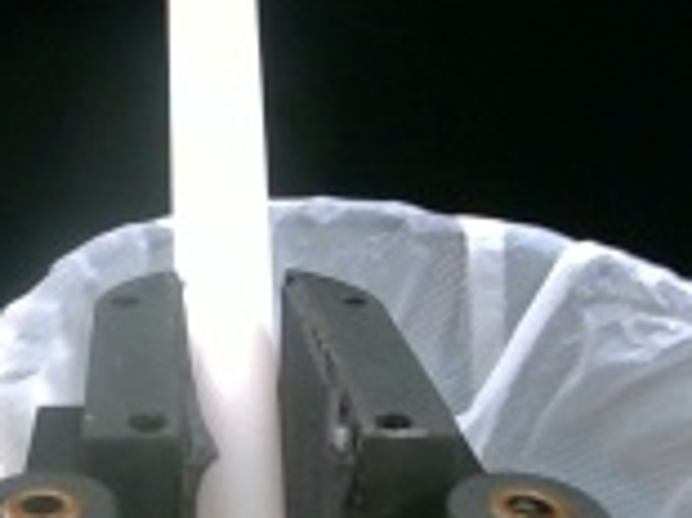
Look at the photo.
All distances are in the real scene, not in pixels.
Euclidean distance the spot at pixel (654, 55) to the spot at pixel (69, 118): 33.7 inches
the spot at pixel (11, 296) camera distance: 66.9 inches
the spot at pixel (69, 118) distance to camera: 60.4 inches
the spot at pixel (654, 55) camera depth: 46.5 inches
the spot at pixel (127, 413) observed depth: 3.1 inches
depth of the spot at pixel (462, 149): 51.4 inches
